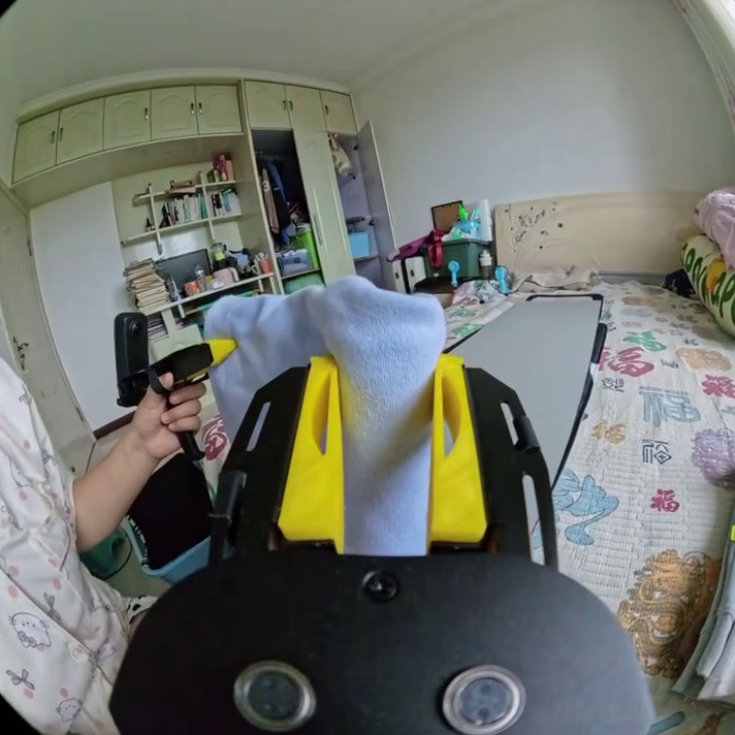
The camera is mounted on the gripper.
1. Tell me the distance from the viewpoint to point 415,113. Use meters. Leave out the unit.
2.83
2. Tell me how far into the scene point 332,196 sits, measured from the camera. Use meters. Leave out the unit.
3.41
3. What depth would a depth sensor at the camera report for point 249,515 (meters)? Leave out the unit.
0.06
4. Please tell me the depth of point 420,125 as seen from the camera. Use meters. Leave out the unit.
2.87
